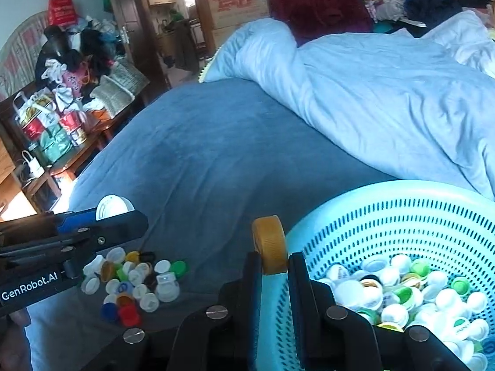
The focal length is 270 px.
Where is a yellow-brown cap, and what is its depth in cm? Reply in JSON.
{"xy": [270, 244], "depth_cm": 12.1}
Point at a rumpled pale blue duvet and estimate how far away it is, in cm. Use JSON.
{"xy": [406, 106], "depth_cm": 58.0}
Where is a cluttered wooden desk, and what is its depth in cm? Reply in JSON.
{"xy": [56, 133], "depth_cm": 119.3}
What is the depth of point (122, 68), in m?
1.707
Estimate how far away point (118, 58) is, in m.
1.738
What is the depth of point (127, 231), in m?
0.156
